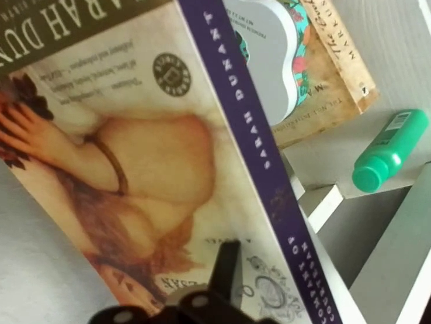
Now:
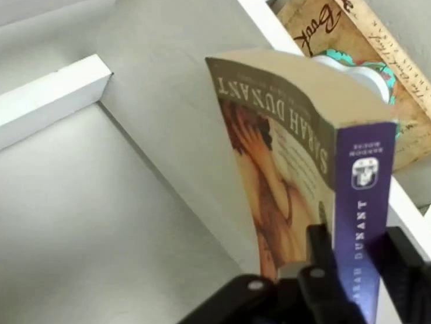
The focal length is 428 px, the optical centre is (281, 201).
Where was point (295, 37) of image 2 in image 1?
out of view
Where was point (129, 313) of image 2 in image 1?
out of view
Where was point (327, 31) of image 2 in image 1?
out of view
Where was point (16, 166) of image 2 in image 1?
out of view
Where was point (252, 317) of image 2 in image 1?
on the gripper
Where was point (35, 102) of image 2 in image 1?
out of view
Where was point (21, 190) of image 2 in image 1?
out of view
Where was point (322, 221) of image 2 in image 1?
moved
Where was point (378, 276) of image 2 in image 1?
moved
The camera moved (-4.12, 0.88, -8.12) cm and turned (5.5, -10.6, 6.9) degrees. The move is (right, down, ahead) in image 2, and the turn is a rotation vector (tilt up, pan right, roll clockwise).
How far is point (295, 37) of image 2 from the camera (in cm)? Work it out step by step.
Same point in image 1: out of view, so can't triangulate
Depth by eye ≈ 43.1 cm
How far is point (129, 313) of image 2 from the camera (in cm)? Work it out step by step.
Same point in image 1: out of view, so can't triangulate
Depth by eye ≈ 35.3 cm
